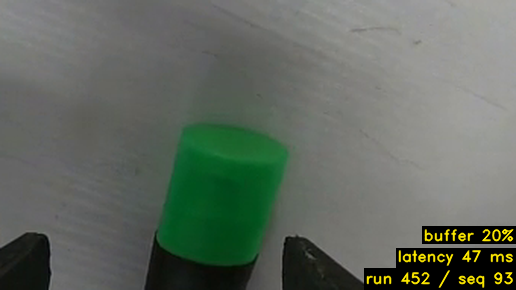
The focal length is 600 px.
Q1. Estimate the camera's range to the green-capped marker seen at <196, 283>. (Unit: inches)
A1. 6.1

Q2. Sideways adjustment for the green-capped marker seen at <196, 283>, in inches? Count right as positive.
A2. +0.3

